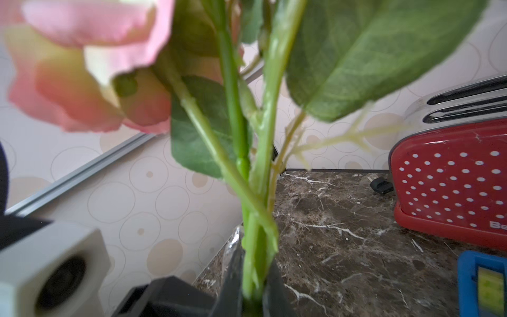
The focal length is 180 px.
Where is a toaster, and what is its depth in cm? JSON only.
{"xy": [447, 155], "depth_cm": 24.4}
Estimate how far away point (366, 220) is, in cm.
41.4
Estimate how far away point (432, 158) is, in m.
0.257
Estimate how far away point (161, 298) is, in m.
0.118
